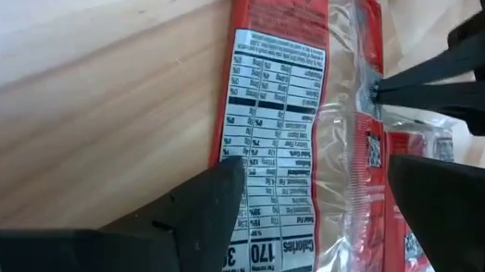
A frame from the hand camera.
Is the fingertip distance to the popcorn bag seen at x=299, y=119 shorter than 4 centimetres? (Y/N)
Y

